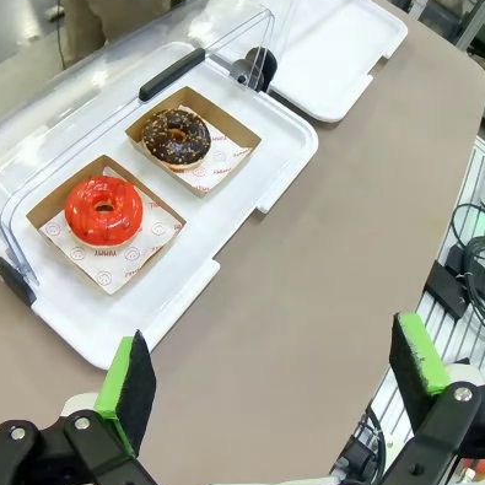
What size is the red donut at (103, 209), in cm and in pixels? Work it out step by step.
Real span ≈ 9.3 cm
Edges: (64, 211), (143, 211)
Span in pixels = 143 - 64 = 79 px
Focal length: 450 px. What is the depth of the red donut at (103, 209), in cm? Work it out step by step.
Depth = focal length * real span / span in pixels = 450 * 9.3 / 79 = 53.0 cm
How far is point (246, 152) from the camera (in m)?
0.625
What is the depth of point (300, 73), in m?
0.750
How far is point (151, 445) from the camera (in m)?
0.416
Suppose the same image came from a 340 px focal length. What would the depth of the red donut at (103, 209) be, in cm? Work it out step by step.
Depth = focal length * real span / span in pixels = 340 * 9.3 / 79 = 40.0 cm
